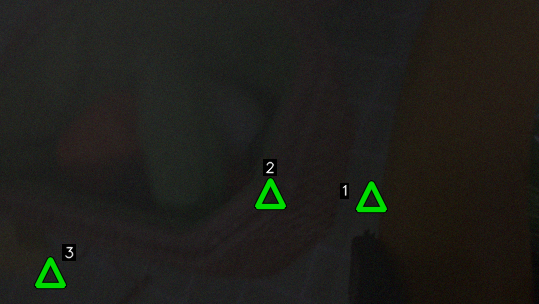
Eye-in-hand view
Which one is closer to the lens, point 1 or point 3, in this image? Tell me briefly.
That's point 1.
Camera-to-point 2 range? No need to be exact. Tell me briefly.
It's roughly 250 millimeters from the lens.
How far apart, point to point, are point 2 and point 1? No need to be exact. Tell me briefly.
131 millimeters
